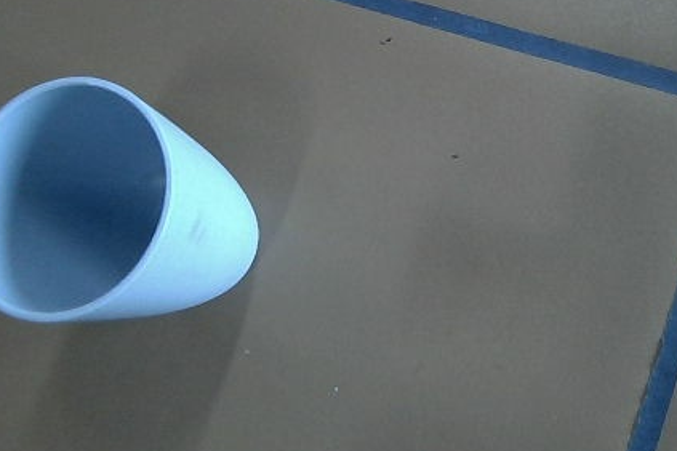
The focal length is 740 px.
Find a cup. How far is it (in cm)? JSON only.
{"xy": [93, 215], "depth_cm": 30.4}
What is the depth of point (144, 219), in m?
0.326
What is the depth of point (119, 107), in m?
0.255
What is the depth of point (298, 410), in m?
0.310
